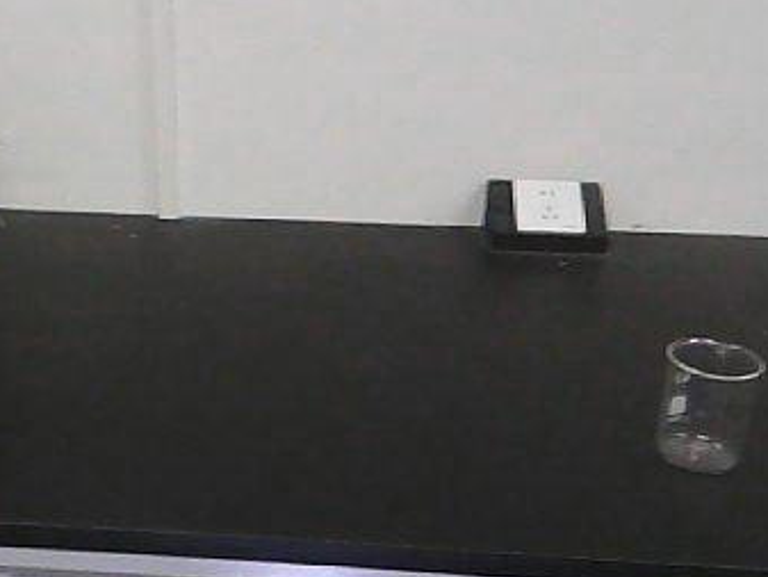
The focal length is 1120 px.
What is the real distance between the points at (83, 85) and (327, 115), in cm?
32.3
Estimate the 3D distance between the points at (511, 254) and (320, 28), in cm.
37.7
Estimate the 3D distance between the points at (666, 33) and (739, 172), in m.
0.217
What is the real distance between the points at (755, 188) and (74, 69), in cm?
91.2
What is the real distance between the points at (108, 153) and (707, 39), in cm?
78.3
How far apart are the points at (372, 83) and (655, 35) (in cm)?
35.6
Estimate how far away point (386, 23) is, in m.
1.419
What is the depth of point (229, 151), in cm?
149.7
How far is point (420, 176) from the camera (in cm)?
148.6
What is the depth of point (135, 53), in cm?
144.7
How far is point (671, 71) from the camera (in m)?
1.437
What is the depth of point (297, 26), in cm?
141.9
